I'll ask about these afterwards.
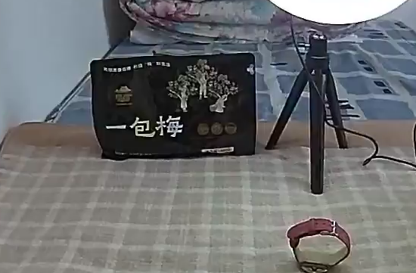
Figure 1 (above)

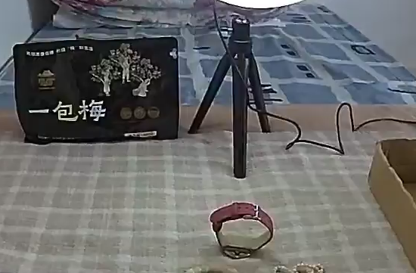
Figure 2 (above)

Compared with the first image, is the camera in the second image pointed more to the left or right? right
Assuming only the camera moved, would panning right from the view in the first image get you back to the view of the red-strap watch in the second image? yes
